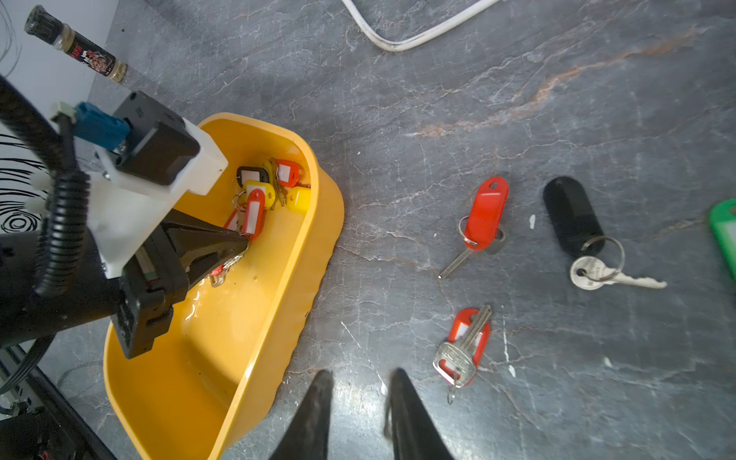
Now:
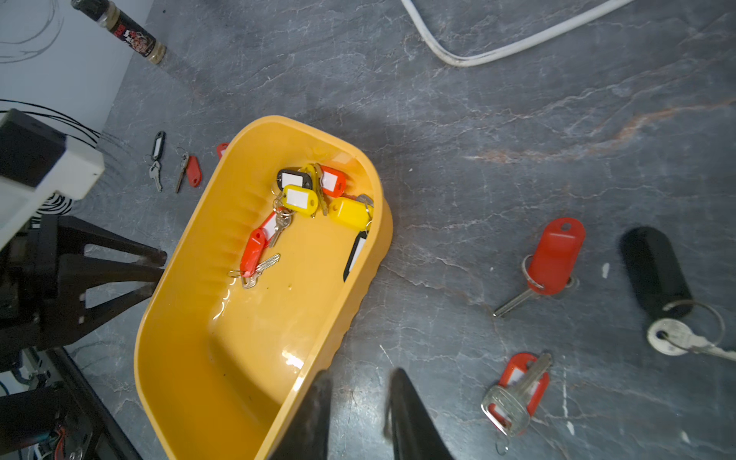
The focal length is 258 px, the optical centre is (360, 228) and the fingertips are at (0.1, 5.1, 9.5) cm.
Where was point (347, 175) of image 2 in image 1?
[298, 164]
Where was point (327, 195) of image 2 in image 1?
[283, 186]
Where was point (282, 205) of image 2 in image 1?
[242, 201]
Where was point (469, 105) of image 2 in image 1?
[406, 86]
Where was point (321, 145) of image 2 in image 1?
[270, 137]
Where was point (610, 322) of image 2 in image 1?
[539, 268]
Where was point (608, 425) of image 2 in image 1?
[543, 362]
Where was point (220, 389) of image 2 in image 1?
[194, 386]
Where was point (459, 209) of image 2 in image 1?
[403, 184]
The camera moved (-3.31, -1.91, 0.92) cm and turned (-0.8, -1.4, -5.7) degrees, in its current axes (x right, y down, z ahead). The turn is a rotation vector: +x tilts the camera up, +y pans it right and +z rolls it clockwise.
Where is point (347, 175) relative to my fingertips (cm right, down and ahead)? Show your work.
Same point in image 1: (298, 164)
Lens distortion: small
Corrected for the turn = (298, 164) rotated by (0.8, 1.4, 5.7) degrees = (311, 155)
Parallax in x = 311 - 347 = -36 px
Pixels from centre = 311 - 360 = -49 px
Depth = (focal length * move right - pixels from centre * move ahead) / parallax = (258 * (-3.31) - (-49) * 0.92) / (-36) = (-853.98 - (-45.08)) / (-36) = -808.9 / (-36) = 22.5 cm
Right of the camera ≈ -1.1 cm
Down from the camera ≈ -4.3 cm
From the fingertips = (right, down, depth) - fingertips = (-1.1, -4.3, 22.5) - (0.1, 5.1, 9.5) = (-1.2, -9.4, 13.0) cm
Between the fingers? no
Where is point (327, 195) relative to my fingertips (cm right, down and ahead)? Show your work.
Same point in image 1: (283, 186)
Lens distortion: small
Corrected for the turn = (283, 186) rotated by (0.8, 1.4, 5.7) degrees = (294, 175)
Parallax in x = 294 - 327 = -33 px
Pixels from centre = 294 - 360 = -66 px
Depth = (focal length * move right - pixels from centre * move ahead) / parallax = (258 * (-3.31) - (-66) * 0.92) / (-33) = (-853.98 - (-60.72)) / (-33) = -793.26 / (-33) = 24.0 cm
Right of the camera ≈ -3.1 cm
Down from the camera ≈ -2.9 cm
From the fingertips = (right, down, depth) - fingertips = (-3.1, -2.9, 24.0) - (0.1, 5.1, 9.5) = (-3.2, -8.0, 14.5) cm
Between the fingers? no
